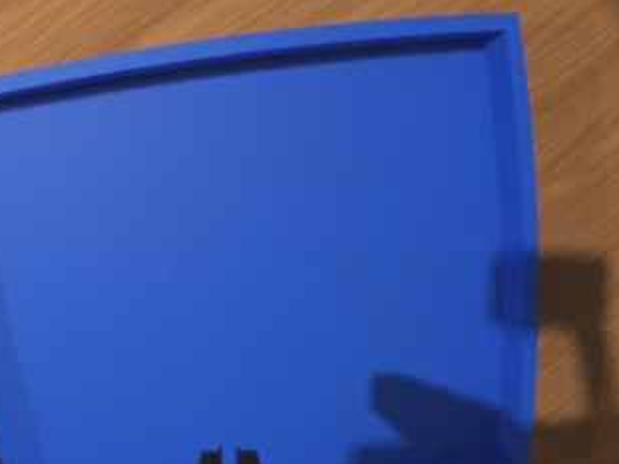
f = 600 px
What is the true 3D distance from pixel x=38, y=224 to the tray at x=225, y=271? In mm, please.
approximately 83 mm

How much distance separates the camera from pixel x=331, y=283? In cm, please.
approximately 26 cm

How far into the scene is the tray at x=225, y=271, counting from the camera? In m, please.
approximately 0.25 m

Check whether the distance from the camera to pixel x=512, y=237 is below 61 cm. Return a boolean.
true

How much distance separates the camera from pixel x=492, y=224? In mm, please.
approximately 267 mm

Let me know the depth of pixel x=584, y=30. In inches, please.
approximately 10 in

